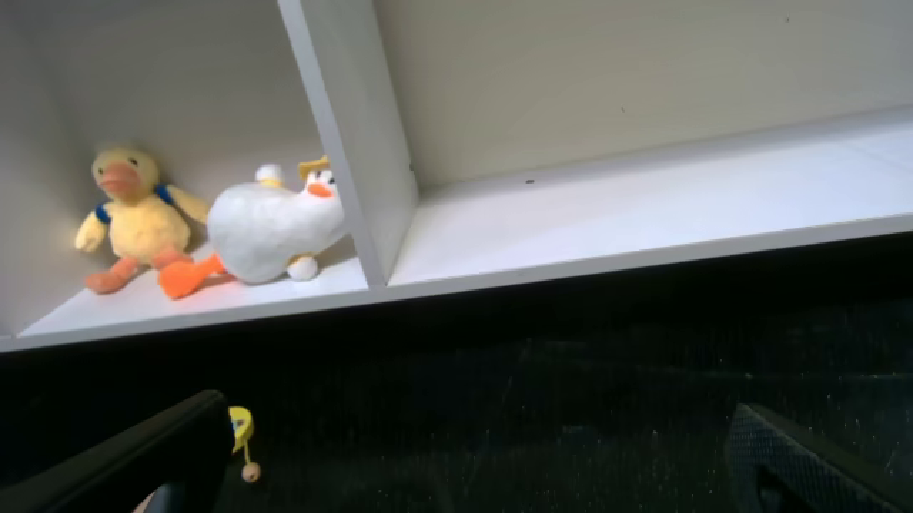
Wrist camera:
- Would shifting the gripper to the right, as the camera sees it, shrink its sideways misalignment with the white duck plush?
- no
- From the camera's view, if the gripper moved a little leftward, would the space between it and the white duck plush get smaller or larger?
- smaller
